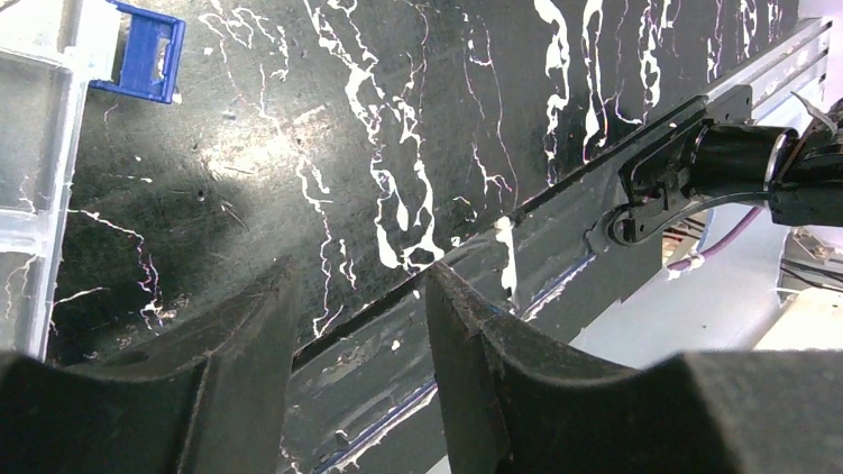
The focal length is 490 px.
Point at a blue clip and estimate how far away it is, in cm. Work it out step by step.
Location: (154, 27)
Edge pixels: (129, 96), (147, 10)
Size in pixels = sqrt((147 - 129)**2 + (96 - 10)**2) = 88 px
Physical size ~ 2.6 cm
Depth = focal length * physical size / size in pixels = 490 * 2.6 / 88 = 14.5 cm
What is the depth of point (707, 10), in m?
0.38
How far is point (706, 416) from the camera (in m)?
0.03
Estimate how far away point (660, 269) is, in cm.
42.4
